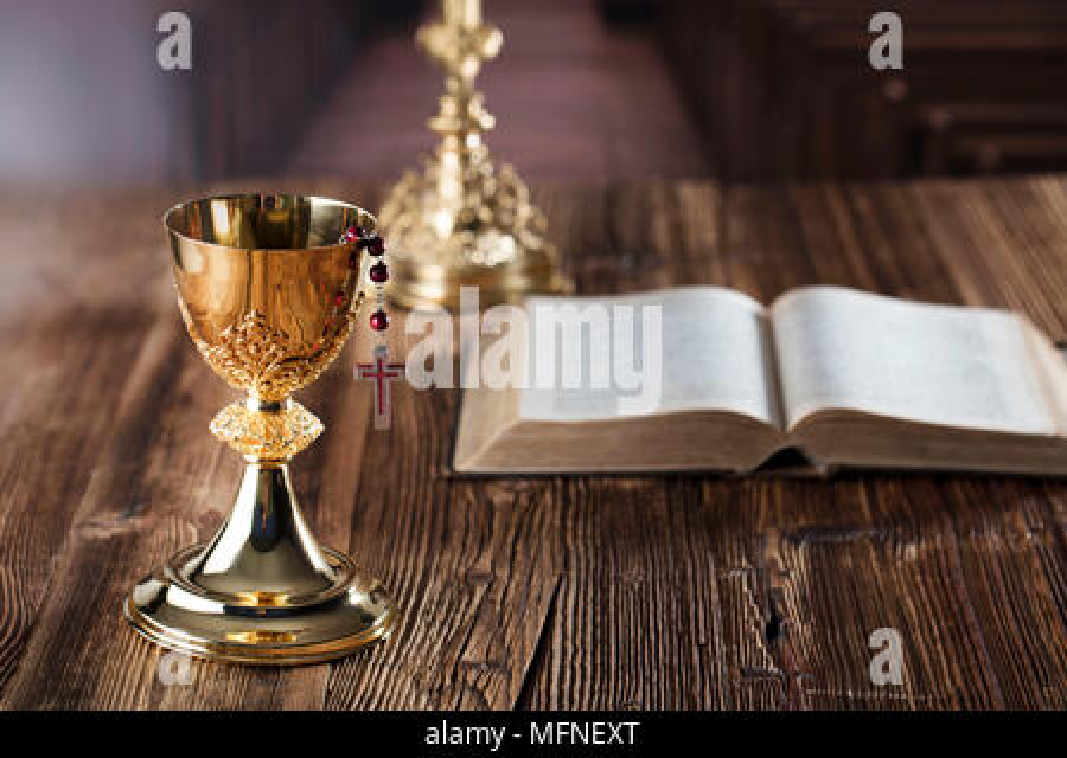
<question>As seen in the photo, which lies farther from the camera: the chalice base at x=262, y=588 or the bible page at x=655, y=354?</question>
<answer>The bible page</answer>
<question>open gripper how much for the chalice stem?</question>
<answer>Approximately 0.05m</answer>
<question>Work out how far the chalice stem at x=264, y=543 is from the chalice cup at x=269, y=356.</question>
<answer>Approximately 0.10m</answer>
<question>Verify: width of the chalice base at x=262, y=588 > 0.2m? Yes or no?</question>
<answer>No</answer>
<question>Roughly how long would you say the chalice cup is?</question>
<answer>Approximately 0.23m</answer>
